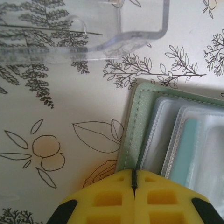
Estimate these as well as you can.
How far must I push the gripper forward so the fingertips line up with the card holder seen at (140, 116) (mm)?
8mm

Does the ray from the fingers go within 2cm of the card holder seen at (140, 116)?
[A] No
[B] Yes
[A] No

